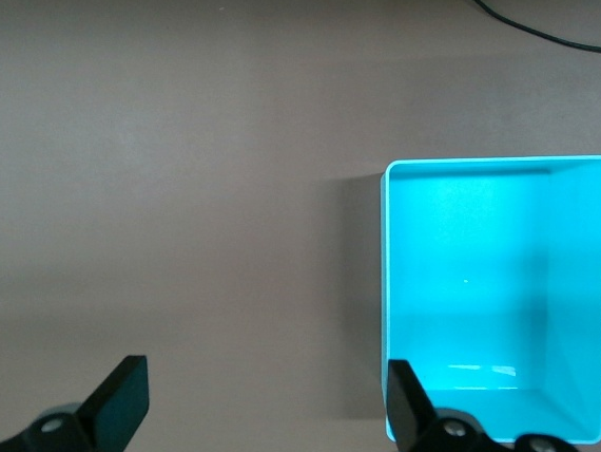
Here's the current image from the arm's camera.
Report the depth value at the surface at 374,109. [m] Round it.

About 0.53 meters.

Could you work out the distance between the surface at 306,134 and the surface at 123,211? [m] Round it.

About 0.27 meters.

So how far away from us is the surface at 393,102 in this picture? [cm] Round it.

About 53 centimeters.

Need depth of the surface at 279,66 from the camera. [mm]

About 526 millimeters.

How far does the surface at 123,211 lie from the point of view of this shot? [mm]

About 556 millimeters.

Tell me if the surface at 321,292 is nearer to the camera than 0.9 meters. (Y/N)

Y.

